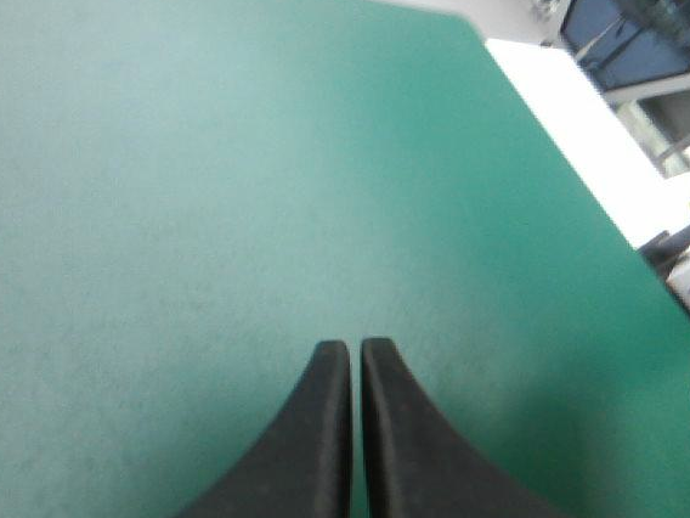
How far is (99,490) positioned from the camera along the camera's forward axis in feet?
0.966

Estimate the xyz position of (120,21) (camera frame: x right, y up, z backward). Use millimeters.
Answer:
(-179, 190, -474)

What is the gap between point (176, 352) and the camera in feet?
1.156

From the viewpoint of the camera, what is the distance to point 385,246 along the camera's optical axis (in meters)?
0.509

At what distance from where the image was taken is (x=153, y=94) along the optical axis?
0.453 meters

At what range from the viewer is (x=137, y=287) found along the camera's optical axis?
0.360 m

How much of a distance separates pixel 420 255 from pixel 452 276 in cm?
3.4

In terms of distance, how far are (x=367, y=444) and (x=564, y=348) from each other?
479 mm

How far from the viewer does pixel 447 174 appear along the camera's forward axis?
0.628 metres

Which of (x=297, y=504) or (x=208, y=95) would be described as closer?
(x=297, y=504)

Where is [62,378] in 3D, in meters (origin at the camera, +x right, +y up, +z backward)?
(-0.142, -0.060, -0.310)

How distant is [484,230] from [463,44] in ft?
1.287

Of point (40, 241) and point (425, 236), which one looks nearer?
point (40, 241)

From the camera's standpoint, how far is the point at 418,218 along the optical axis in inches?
21.96

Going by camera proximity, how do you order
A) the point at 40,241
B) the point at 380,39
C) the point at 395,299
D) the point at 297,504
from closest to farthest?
the point at 297,504
the point at 40,241
the point at 395,299
the point at 380,39

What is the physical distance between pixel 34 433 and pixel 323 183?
0.957ft

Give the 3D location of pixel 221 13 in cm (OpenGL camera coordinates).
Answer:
(-11.6, 23.2, -56.0)

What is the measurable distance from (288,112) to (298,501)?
0.497 meters

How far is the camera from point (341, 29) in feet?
2.229

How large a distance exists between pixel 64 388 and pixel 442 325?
0.939ft

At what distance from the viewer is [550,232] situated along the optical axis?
2.160 feet

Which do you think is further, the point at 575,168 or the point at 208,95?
the point at 575,168

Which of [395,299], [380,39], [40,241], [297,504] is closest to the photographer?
[297,504]
